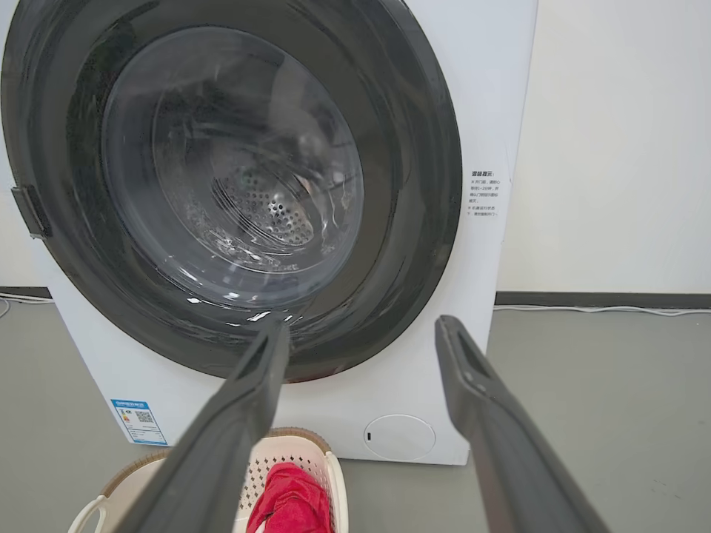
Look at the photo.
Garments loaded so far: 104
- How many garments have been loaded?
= 104 garments
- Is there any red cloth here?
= Yes, there is.
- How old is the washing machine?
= I can't tell the machine's age from the photo.
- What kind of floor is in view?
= It is a plain, smooth grey floor.
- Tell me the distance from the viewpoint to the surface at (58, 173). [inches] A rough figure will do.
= 15
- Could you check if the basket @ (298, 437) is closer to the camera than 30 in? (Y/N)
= Y
